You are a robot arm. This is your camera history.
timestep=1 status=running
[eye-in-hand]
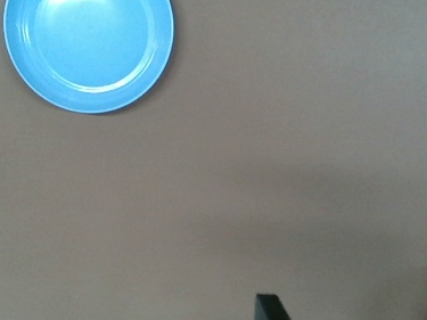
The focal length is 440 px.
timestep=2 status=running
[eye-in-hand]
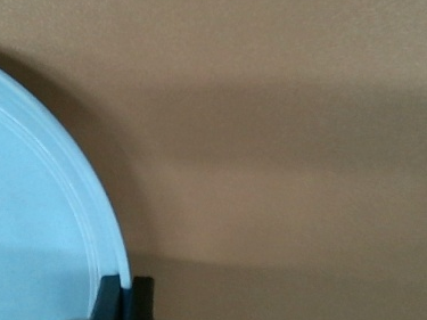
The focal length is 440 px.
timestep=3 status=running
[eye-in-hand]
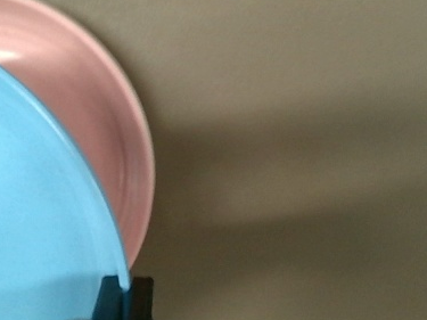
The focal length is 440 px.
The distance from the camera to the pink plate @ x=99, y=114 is 247 millimeters.
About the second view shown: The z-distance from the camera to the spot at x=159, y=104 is 162 millimeters.
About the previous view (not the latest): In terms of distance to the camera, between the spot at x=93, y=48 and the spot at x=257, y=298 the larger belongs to the spot at x=257, y=298.
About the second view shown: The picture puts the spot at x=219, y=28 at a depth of 157 millimeters.
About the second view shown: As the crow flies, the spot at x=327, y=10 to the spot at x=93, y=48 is 84 millimeters.
